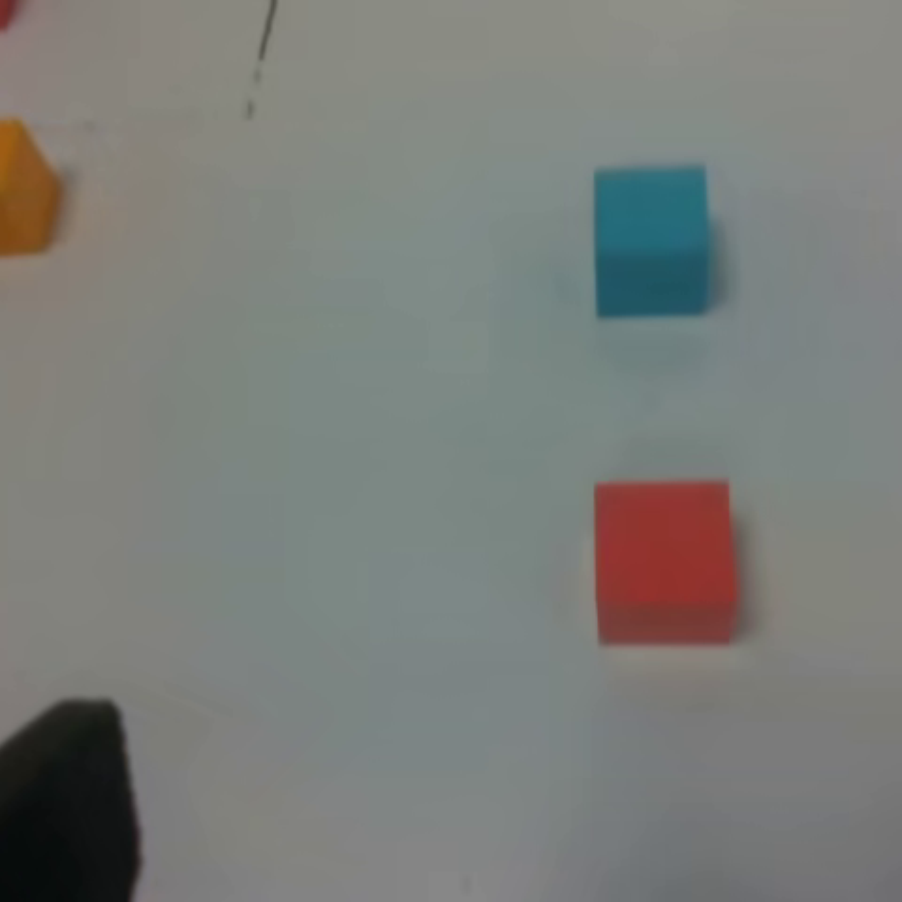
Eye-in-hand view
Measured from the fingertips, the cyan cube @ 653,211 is 12.2 in away.
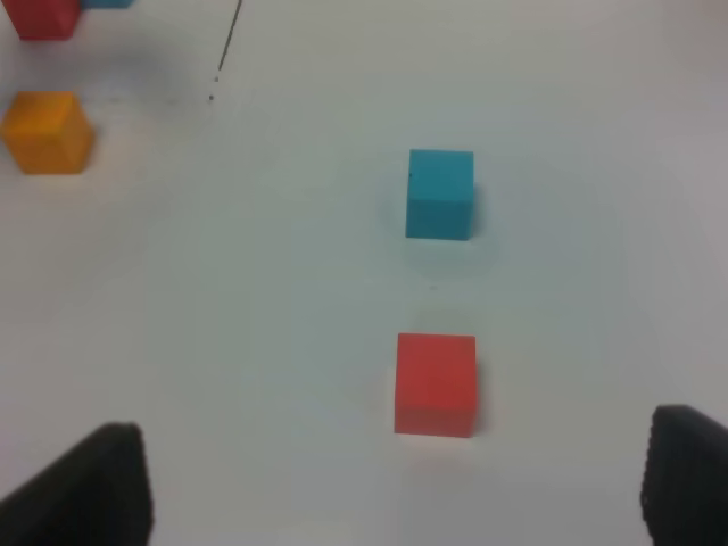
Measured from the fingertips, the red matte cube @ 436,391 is 8.9 in away.
